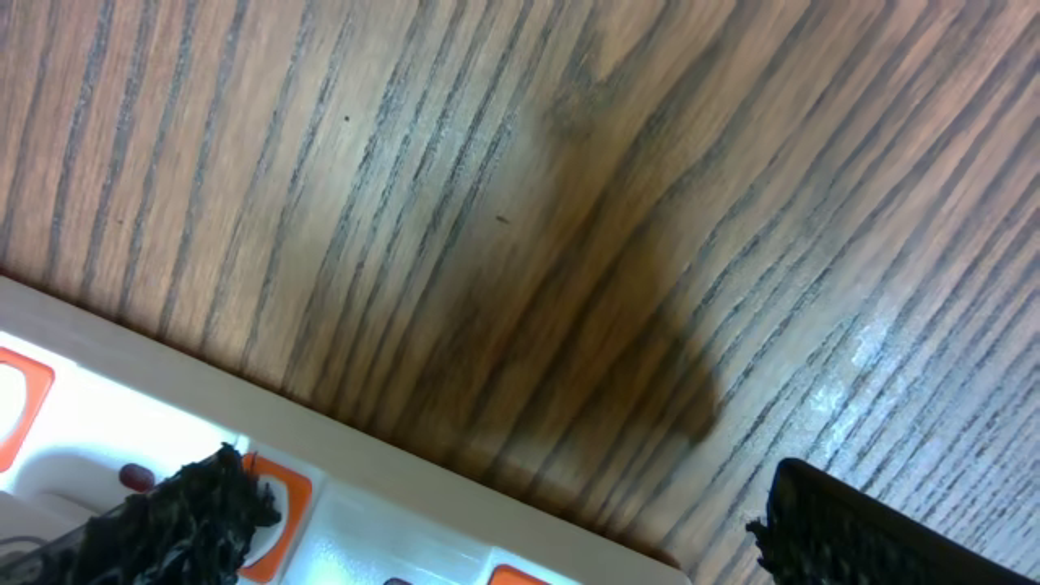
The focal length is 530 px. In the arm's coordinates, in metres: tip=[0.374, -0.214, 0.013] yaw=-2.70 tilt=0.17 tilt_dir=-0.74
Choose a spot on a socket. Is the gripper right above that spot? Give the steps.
Socket: at (376, 489)
Spot straight below the gripper: (521, 420)
Offset right in the image ≈ -0.028 m
Offset up in the image ≈ -0.007 m
Image right, in the arm's axes = (cos(yaw), sin(yaw)) = (cos(-2.70), sin(-2.70)) = (-0.904, -0.427)
Image up, in the arm's axes = (-sin(yaw), cos(yaw)) = (0.427, -0.904)
Move = offset right × image right + offset up × image up = -0.028 × (-0.904, -0.427) + (-0.007) × (0.427, -0.904) = (0.022, 0.018) m
New position = tip + move = (0.374, -0.214) + (0.022, 0.018) = (0.396, -0.196) m
Distance to move = √(0.022² + 0.018²) = 0.028 m
Lined up (within 0.02 m)? 0.028 ≥ 0.02, so no
